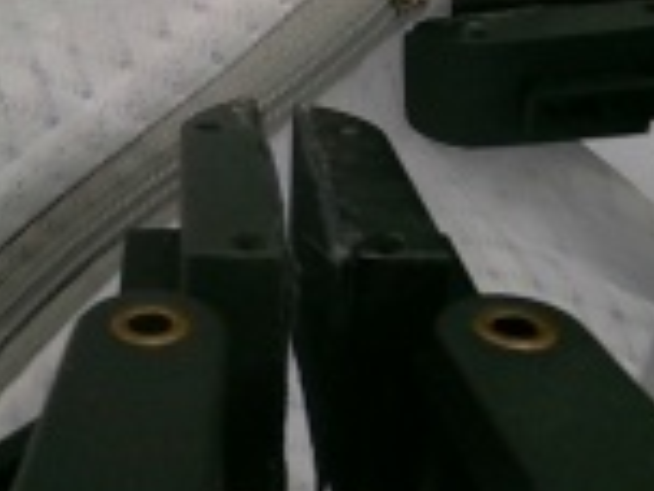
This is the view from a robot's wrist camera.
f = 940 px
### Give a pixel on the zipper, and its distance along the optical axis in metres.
(x=92, y=234), 0.114 meters

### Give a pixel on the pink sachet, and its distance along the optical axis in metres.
no pink sachet in this image

